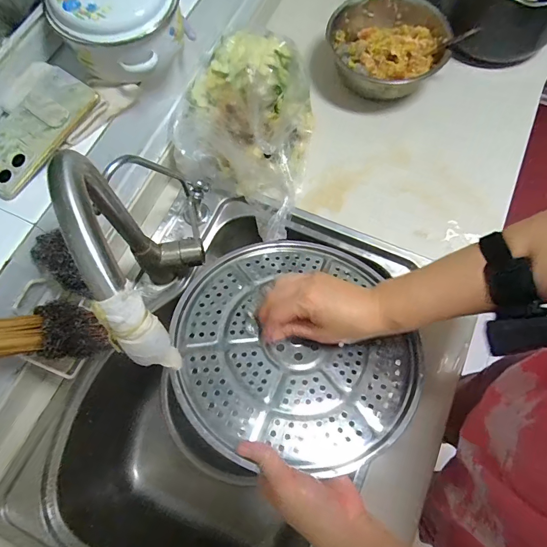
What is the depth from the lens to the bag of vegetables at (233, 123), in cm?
63.9
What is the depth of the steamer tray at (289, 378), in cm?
45.2
